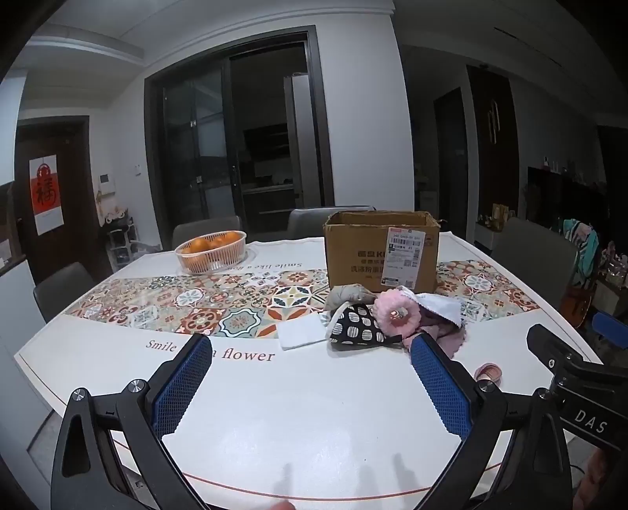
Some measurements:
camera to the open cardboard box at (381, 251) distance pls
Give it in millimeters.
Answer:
Roughly 467 millimeters
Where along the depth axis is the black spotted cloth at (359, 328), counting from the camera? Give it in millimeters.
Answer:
Roughly 351 millimeters
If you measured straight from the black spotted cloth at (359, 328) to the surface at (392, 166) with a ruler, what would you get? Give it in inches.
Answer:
Roughly 59.4 inches
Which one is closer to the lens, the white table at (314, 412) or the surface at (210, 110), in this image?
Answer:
The white table at (314, 412)
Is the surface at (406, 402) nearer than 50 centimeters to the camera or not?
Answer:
Yes
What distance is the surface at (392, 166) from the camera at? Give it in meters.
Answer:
Roughly 1.531 meters
